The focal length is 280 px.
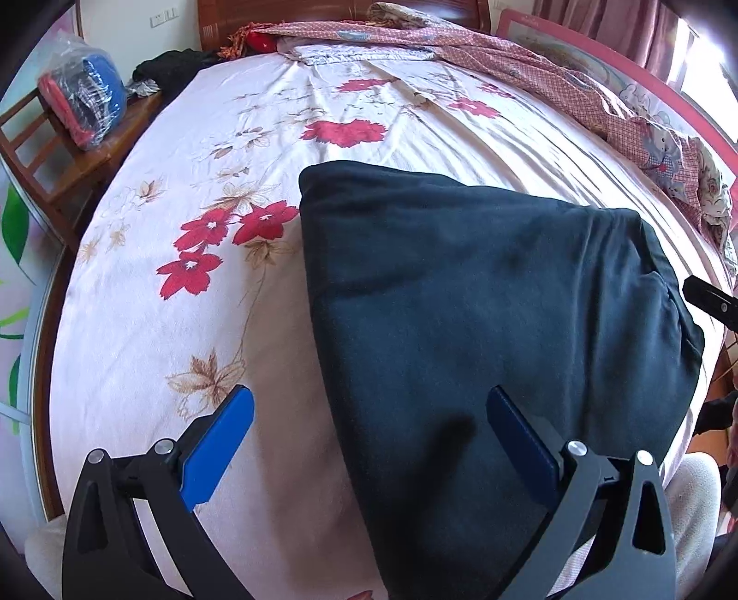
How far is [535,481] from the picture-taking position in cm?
6.3

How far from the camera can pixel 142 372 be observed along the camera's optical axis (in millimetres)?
146

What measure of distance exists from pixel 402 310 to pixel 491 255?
2.51 inches

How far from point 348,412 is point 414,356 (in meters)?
0.038

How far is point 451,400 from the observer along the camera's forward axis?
11.4cm

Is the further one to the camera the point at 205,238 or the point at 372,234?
the point at 205,238

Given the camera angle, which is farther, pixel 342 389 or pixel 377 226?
pixel 377 226

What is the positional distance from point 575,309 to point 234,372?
20.9 centimetres

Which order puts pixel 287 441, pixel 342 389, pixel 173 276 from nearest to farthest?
pixel 342 389
pixel 287 441
pixel 173 276

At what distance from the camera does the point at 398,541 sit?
0.085 m

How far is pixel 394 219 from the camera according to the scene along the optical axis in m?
0.152

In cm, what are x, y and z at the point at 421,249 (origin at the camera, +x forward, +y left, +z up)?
(14.6, -2.8, 3.2)

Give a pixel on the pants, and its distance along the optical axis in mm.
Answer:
(485, 323), 132 mm

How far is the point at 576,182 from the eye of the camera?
0.288 m

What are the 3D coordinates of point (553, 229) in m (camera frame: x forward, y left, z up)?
(0.156, -0.125, 0.054)

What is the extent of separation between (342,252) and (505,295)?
3.57 inches

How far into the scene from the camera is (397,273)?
0.141m

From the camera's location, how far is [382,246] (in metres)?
0.146
